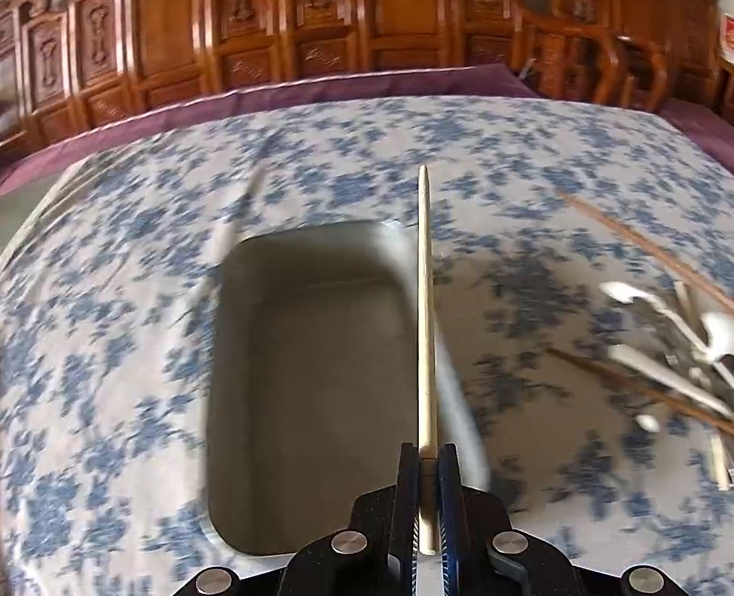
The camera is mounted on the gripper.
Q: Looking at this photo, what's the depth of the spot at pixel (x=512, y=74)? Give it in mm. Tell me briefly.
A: The spot at pixel (x=512, y=74) sits about 1095 mm away.
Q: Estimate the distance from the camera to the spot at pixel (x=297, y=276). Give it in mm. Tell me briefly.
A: Maybe 319 mm.
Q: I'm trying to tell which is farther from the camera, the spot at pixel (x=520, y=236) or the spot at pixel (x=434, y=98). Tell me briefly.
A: The spot at pixel (x=434, y=98), by depth.
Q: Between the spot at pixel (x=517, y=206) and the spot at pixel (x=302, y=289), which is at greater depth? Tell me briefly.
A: It would be the spot at pixel (x=517, y=206).
